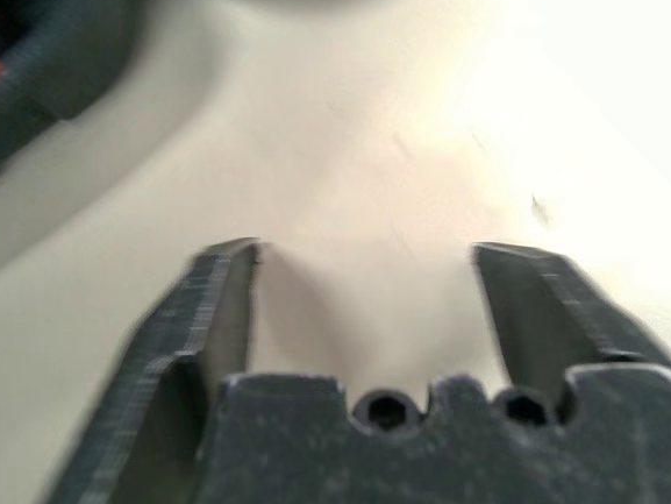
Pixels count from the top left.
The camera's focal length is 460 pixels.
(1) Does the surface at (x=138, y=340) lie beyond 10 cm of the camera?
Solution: Nope
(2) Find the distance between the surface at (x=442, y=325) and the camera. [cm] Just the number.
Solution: 10.7
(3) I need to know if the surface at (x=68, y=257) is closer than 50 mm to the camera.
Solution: Nope
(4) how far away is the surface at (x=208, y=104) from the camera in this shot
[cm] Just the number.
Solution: 12.0
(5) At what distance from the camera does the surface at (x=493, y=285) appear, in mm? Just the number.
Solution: 99
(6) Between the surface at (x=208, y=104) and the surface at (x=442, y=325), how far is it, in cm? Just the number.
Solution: 8.1
